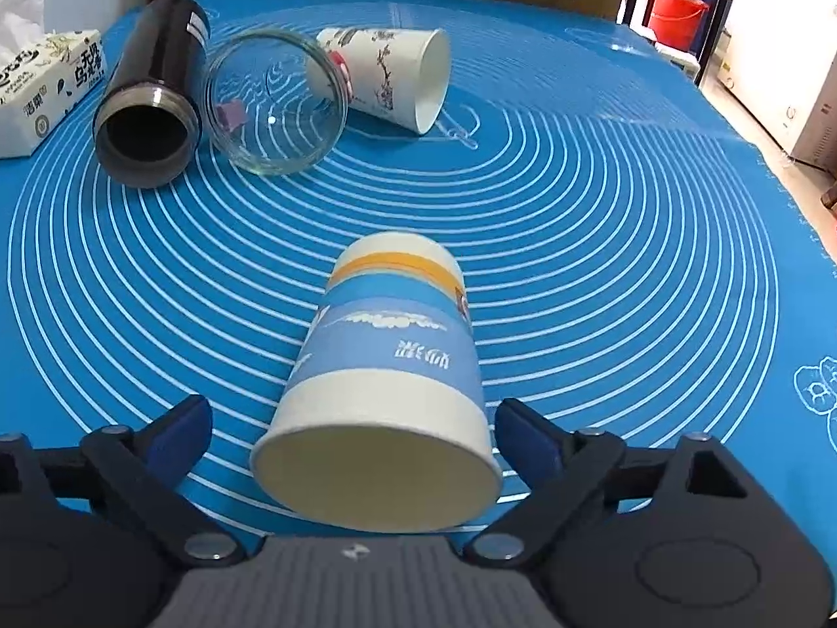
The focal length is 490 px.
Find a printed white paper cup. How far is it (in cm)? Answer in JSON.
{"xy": [376, 439], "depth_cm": 10.5}
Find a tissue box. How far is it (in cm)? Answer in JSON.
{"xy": [29, 96], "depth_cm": 27.9}
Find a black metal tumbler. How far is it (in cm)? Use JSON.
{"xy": [146, 123], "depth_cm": 25.2}
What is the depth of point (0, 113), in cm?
26.7
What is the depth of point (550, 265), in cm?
23.5
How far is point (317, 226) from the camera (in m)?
0.249
